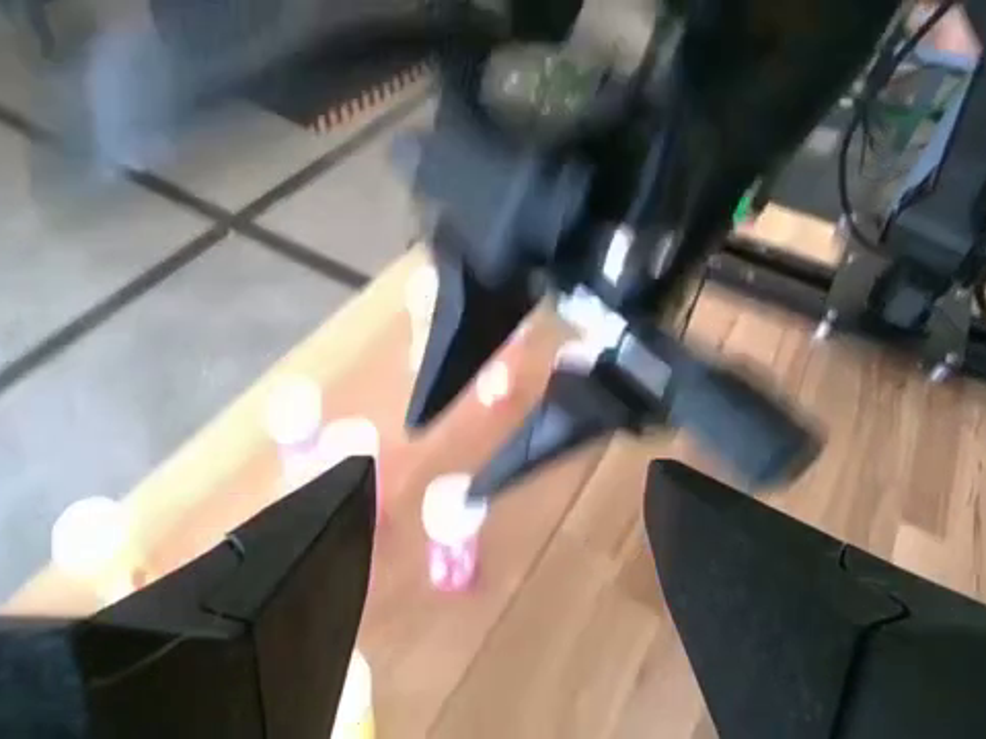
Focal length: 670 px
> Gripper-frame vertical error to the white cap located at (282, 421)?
7.0 cm down
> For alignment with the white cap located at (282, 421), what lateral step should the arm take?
9.4 cm to the left
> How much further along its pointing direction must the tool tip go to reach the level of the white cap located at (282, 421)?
18.5 cm
